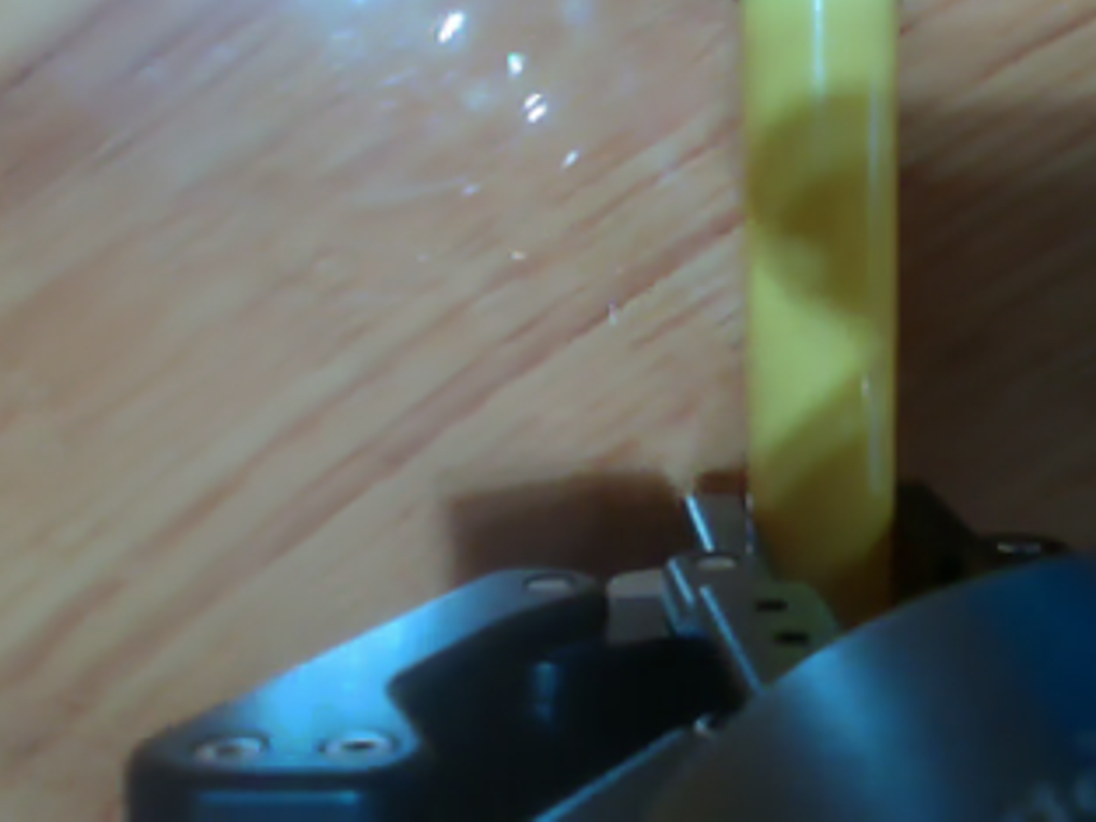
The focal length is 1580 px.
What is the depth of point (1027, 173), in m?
0.23
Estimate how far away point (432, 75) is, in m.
0.23
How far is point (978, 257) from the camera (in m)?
0.23
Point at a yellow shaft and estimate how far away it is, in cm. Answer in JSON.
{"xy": [821, 22], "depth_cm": 17.6}
